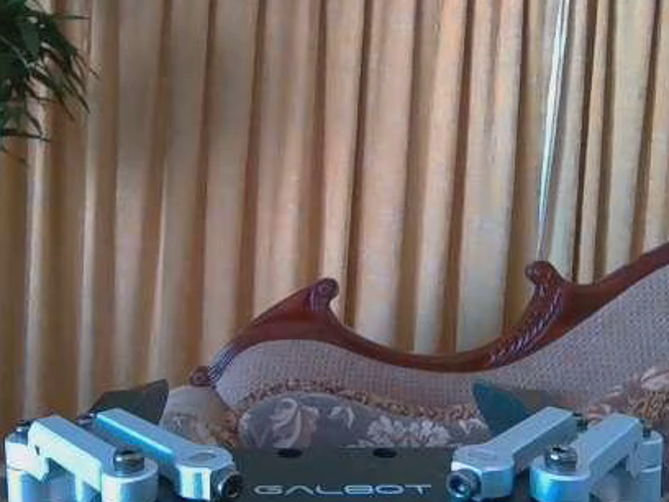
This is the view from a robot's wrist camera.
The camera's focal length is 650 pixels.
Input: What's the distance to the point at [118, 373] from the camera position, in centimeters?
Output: 227.0
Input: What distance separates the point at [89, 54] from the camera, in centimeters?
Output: 216.8
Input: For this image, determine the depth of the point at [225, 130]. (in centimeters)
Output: 221.6
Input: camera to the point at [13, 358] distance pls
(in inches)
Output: 88.3
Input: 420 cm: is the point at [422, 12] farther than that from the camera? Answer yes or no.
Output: no
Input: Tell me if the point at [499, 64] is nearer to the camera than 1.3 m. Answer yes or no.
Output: no
